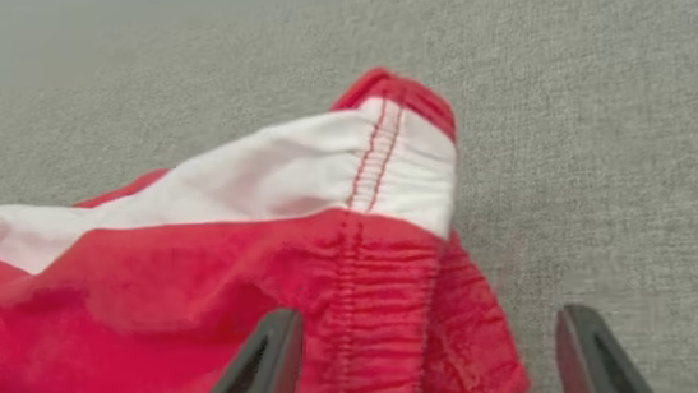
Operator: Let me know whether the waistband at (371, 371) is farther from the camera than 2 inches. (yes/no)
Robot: yes
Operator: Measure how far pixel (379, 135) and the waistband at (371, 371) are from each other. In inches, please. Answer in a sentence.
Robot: My estimate is 1.7 inches.
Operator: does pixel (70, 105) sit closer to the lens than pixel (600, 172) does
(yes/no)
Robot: no
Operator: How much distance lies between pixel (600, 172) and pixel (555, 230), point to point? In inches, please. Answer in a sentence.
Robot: They're about 0.9 inches apart.
